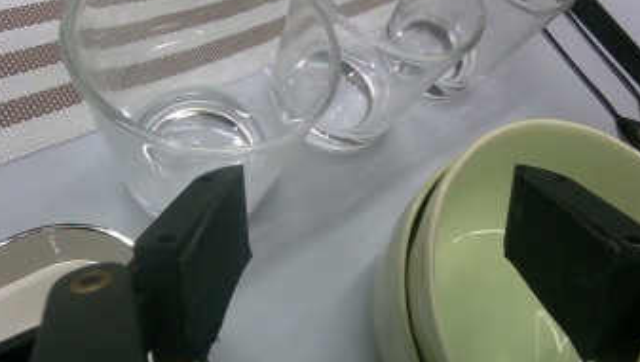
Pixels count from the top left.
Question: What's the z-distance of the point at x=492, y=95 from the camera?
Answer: 26.7 cm

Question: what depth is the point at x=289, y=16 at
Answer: 14.5 cm

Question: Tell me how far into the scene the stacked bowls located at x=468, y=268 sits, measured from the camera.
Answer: 17.6 cm

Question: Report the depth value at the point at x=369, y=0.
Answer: 26.3 cm

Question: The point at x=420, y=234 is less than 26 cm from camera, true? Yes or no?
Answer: yes

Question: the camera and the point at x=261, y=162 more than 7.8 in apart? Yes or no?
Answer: no

